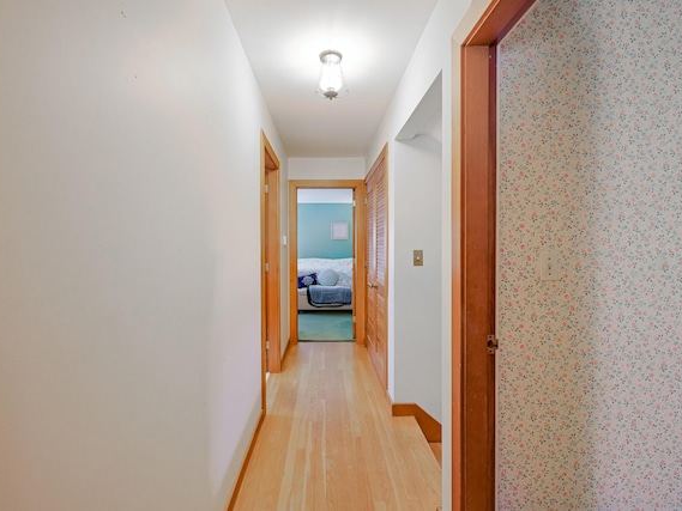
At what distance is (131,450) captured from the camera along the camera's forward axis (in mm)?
872

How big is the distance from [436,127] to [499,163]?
4.05ft

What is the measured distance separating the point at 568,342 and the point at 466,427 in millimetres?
500

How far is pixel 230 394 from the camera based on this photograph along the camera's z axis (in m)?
1.75

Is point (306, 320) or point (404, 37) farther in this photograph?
point (306, 320)

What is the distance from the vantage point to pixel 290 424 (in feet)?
8.38

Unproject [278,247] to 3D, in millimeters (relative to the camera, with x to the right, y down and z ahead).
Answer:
(-602, -82, 3584)

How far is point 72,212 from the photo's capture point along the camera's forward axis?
680 mm

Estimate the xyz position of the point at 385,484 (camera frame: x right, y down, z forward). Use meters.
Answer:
(0.23, 1.19, 1.92)

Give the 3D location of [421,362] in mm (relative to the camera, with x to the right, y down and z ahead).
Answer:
(585, 776, 2673)

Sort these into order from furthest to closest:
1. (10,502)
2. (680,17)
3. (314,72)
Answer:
(314,72), (680,17), (10,502)

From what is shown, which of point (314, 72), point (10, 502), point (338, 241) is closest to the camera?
point (10, 502)

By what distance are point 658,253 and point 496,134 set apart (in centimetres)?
73

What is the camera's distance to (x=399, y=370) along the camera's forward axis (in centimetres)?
266

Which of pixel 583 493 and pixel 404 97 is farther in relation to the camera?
pixel 404 97

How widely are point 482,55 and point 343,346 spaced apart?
11.9ft

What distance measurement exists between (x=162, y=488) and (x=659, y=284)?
5.80 ft

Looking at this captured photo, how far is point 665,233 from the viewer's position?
1.31m

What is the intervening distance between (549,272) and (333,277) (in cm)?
544

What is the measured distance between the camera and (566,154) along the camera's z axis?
1353 mm

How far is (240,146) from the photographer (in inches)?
79.8

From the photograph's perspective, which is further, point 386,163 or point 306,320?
point 306,320

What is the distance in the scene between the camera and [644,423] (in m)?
1.35
